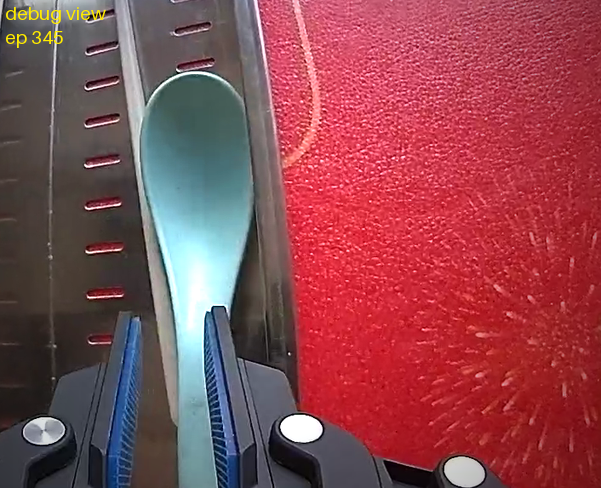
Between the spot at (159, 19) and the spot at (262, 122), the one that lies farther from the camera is the spot at (159, 19).
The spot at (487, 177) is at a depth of 6.6 inches.
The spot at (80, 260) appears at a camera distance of 6.8 inches.
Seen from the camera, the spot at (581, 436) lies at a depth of 5.9 inches.
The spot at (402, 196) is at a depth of 6.6 inches.
